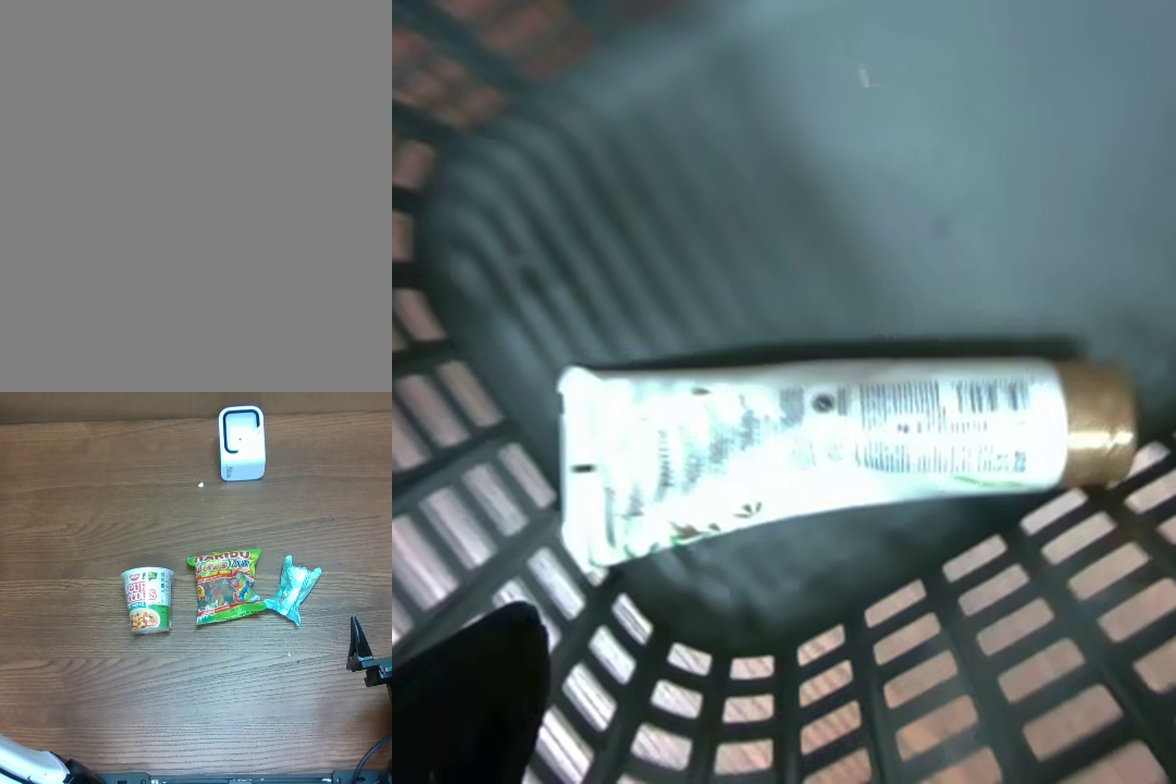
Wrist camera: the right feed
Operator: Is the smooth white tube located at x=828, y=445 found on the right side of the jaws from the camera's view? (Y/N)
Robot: N.
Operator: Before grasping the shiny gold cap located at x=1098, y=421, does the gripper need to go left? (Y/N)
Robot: N.
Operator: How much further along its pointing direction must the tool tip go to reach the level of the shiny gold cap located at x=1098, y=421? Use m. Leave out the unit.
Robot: 0.151
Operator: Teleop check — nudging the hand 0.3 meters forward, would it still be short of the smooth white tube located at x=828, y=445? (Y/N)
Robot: N.
